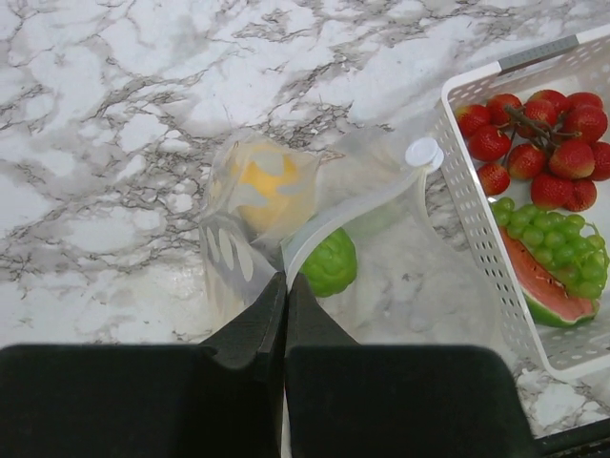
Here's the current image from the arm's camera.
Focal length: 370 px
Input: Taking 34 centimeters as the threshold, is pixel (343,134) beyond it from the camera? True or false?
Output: true
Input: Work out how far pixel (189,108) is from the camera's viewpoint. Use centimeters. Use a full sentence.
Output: Pixel (189,108) lies at roughly 43.6 centimeters from the camera.
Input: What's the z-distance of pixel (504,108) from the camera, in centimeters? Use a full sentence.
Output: The distance from the camera to pixel (504,108) is 36.7 centimeters.
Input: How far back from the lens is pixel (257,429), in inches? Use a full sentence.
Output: Pixel (257,429) is at a depth of 2.4 inches.
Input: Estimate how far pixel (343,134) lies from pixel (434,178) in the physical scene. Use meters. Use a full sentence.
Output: The segment joining pixel (434,178) and pixel (343,134) has a length of 0.116 meters.
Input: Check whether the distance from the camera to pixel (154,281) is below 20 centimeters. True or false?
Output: false
